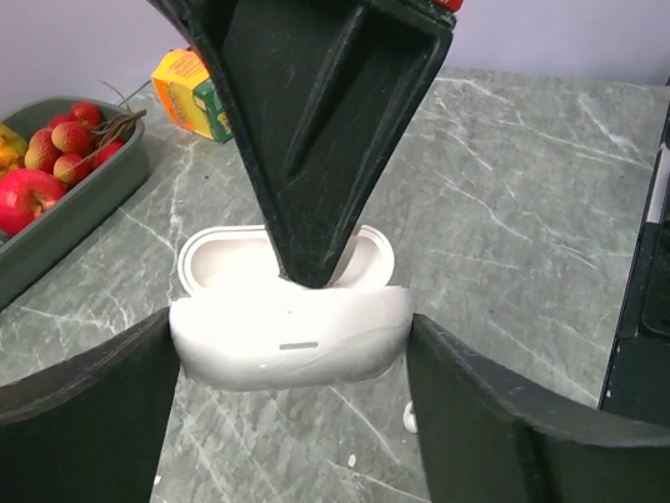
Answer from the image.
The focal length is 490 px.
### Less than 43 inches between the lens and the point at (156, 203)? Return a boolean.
True

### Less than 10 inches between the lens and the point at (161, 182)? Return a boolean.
False

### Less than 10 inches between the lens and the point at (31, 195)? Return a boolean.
False

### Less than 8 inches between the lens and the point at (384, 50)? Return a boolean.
True

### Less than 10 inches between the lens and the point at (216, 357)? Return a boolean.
True

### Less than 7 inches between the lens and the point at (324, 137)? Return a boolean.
True

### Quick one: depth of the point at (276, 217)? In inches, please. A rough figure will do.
6 inches

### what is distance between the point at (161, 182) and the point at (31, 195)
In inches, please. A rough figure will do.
6 inches

